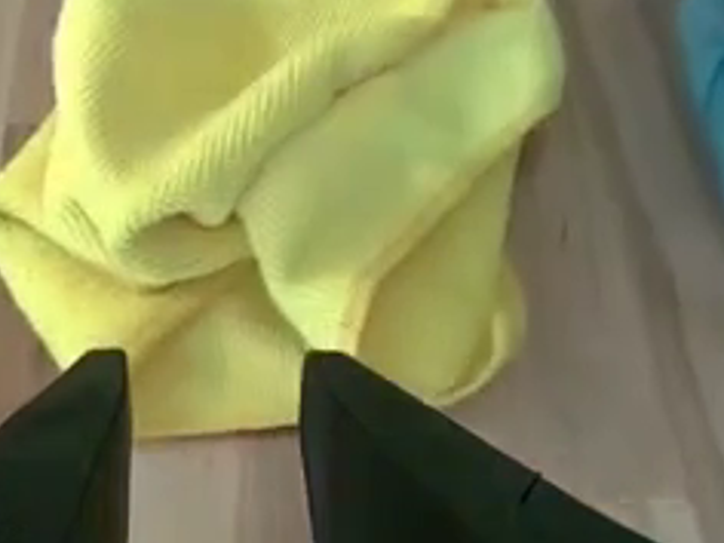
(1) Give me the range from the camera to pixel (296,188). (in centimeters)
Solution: about 24 cm
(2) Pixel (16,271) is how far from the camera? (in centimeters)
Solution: about 26 cm
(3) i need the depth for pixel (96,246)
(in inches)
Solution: about 10 in
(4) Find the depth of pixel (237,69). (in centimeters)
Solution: about 25 cm
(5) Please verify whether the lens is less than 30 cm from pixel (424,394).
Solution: yes
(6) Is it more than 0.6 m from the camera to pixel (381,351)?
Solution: no
